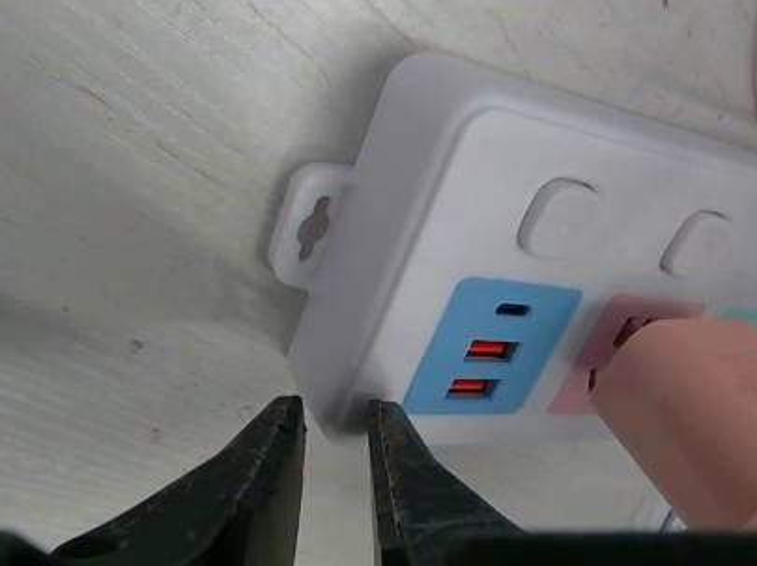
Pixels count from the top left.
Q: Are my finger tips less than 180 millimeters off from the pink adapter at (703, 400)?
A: yep
